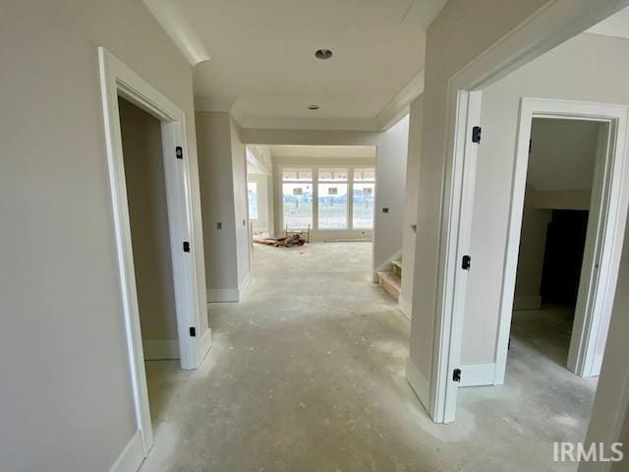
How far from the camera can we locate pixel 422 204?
184 centimetres

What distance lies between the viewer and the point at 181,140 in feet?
6.56

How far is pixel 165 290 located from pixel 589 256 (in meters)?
3.35

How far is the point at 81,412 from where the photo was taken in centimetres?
107

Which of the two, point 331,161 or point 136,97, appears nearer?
point 136,97

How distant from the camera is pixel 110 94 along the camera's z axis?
4.01ft

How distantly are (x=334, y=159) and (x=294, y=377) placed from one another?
24.5 feet

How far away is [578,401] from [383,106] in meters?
3.41

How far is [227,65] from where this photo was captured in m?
2.42

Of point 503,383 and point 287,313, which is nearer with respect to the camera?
point 503,383

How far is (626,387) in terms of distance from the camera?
715 millimetres

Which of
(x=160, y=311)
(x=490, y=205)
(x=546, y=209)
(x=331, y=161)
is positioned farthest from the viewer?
(x=331, y=161)

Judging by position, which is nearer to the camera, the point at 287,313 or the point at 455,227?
the point at 455,227

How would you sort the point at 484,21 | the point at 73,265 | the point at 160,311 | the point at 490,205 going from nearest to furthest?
1. the point at 73,265
2. the point at 484,21
3. the point at 490,205
4. the point at 160,311

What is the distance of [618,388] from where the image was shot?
0.73m

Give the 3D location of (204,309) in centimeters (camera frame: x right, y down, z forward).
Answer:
(-101, 68, 249)

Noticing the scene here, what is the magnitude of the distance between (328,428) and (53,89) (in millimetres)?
2082

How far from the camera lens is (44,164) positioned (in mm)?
918

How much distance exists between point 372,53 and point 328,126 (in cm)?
195

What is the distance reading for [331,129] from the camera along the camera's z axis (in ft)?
13.6

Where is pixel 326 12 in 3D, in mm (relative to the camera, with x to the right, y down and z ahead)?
(78, -1423, 1712)

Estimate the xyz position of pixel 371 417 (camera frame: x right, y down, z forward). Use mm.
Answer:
(362, 1161, 1723)

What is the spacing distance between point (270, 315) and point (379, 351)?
1377 millimetres
